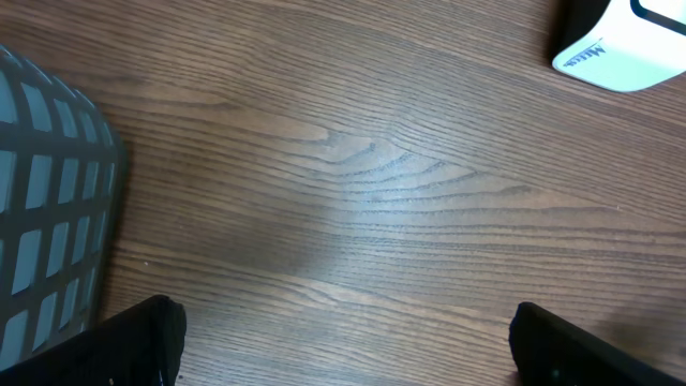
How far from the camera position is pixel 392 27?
286 mm

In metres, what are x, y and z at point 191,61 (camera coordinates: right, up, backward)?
(-0.118, 0.102, -0.266)

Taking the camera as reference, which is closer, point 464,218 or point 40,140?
point 40,140

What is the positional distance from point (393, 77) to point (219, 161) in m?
0.16

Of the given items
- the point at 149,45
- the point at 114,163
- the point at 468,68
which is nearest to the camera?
the point at 114,163

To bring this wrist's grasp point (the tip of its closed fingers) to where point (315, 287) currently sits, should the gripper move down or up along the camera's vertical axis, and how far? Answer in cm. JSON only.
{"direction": "down", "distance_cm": 4.4}

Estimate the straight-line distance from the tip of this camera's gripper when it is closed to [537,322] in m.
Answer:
0.05

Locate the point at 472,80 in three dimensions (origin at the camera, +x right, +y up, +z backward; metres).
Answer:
(0.109, 0.097, -0.297)

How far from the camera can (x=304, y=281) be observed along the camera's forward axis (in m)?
0.28

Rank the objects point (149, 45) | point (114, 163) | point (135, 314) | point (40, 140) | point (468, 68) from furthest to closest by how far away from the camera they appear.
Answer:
point (468, 68) → point (149, 45) → point (114, 163) → point (40, 140) → point (135, 314)

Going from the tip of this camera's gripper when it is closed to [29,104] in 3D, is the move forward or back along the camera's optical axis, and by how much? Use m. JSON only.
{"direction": "forward", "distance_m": 0.044}

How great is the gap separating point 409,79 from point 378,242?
138mm

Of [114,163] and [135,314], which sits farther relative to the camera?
[114,163]

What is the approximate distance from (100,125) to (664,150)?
464mm

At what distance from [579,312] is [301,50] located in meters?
0.34

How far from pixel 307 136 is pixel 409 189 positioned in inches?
3.77

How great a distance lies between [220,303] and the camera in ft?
0.91

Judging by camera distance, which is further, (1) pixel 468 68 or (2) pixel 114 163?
(1) pixel 468 68

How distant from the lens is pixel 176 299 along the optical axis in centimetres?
27.2

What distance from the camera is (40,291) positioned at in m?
0.16

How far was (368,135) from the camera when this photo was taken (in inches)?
11.29

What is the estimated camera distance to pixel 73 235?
18.4cm

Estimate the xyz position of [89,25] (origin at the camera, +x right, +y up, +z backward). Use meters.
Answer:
(-0.190, 0.125, -0.256)

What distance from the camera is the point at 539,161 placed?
0.31 meters

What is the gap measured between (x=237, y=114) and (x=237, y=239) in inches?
3.89

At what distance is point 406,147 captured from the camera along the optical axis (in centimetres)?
29.1

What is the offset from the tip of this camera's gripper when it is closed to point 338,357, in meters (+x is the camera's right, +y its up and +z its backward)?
(-0.005, -0.104, -0.197)
